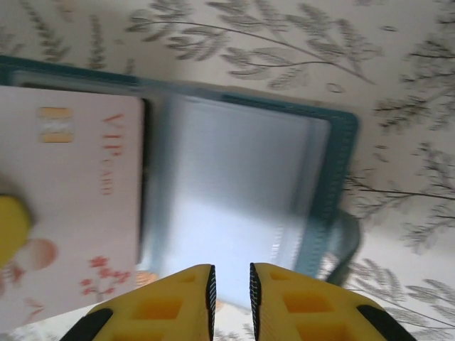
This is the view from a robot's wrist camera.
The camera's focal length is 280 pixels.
Forward distance along the approach axis, fingertips to the white card @ (70, 145)? Use m. Format: JSON -> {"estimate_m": 0.019}
To center the white card @ (70, 145) on the gripper's axis, what sideways and vertical motion is required? Use m. Format: JSON Count right and down as positive. -> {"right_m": -0.055, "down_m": -0.040}
